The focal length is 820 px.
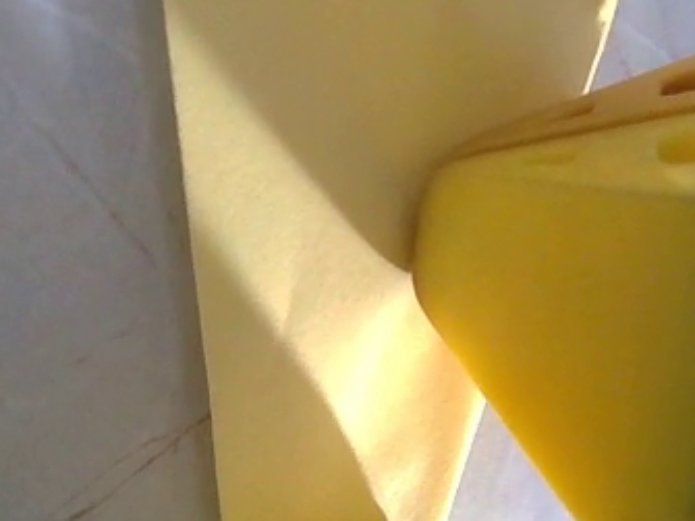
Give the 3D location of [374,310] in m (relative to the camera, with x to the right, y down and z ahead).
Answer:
(0.003, 0.005, 0.083)

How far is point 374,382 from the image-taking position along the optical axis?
85 millimetres

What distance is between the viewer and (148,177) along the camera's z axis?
6.5 centimetres

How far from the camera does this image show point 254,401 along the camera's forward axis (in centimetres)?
7.6

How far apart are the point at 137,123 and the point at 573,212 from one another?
0.111ft

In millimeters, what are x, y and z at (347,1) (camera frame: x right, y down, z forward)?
(0, -23, 73)

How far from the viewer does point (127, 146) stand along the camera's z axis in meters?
0.063

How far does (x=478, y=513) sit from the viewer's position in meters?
0.102

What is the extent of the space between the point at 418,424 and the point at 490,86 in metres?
0.038

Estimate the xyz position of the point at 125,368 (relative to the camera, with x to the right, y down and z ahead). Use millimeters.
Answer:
(-18, 9, 67)

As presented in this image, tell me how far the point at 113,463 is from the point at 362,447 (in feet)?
0.091

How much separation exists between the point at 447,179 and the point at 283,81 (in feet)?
0.059

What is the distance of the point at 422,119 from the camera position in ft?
0.266

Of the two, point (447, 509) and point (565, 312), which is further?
point (447, 509)

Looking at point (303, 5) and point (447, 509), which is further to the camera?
point (447, 509)

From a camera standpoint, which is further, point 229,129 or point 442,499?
point 442,499

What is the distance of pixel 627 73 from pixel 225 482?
0.070 meters

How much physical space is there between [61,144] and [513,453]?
0.229ft

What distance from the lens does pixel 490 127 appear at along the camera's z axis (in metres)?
0.088

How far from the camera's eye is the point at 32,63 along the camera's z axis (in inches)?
2.26

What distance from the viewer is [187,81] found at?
0.065m
